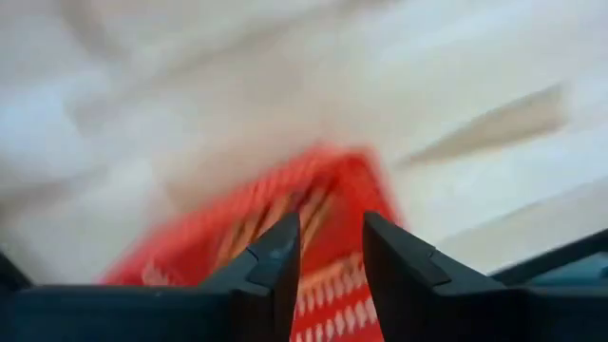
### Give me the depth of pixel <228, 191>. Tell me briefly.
About 7.3 in.

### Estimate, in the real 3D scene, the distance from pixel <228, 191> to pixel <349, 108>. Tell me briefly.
~3.4 in

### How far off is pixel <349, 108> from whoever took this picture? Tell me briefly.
The camera is 6.9 in from pixel <349, 108>.

